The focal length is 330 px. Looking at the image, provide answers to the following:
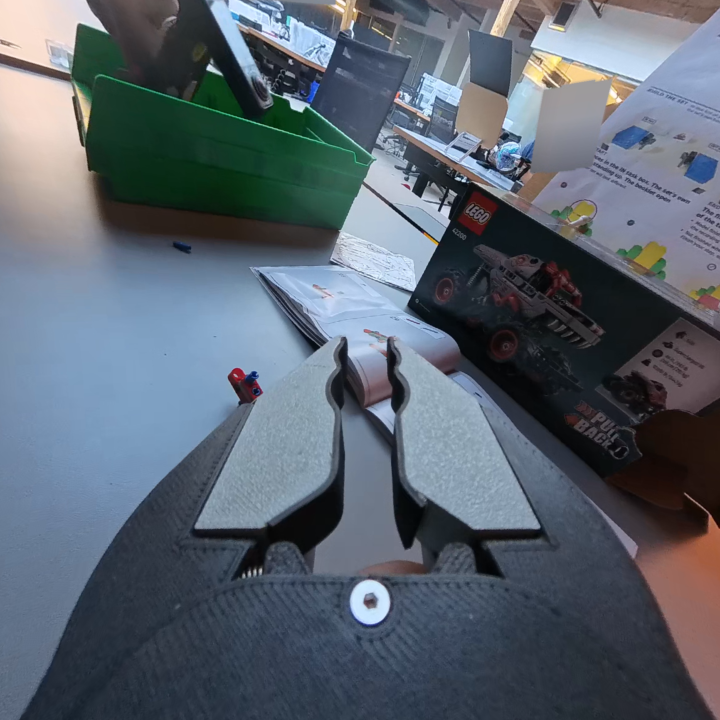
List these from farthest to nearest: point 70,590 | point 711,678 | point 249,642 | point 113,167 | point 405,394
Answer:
point 113,167, point 711,678, point 70,590, point 405,394, point 249,642

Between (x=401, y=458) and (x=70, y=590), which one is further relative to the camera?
(x=70, y=590)

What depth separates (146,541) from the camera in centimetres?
6.1

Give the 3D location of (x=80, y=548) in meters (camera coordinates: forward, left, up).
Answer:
(0.140, 0.116, -0.079)

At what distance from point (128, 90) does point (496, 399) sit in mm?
412

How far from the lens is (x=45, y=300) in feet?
0.751

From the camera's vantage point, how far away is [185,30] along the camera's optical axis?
0.351m

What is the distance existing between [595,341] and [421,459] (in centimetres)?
26.6

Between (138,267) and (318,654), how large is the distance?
321 millimetres

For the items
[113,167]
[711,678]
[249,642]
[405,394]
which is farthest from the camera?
[113,167]

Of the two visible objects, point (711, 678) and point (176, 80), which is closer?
point (711, 678)

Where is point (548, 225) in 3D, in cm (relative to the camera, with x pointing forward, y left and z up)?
(28.7, -16.3, 11.4)

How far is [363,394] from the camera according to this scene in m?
0.247

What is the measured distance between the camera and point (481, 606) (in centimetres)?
4.7

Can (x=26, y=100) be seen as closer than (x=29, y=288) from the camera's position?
No

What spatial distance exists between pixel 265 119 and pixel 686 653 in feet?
2.376

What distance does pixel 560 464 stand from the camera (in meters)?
0.283

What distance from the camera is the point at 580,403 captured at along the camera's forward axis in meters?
0.287

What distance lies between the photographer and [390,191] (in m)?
0.787

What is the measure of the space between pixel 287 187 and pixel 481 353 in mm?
296

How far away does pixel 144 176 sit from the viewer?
0.339 m

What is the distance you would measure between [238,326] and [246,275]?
0.259ft

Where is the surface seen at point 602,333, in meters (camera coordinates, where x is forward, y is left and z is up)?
(0.265, -0.196, 0.021)
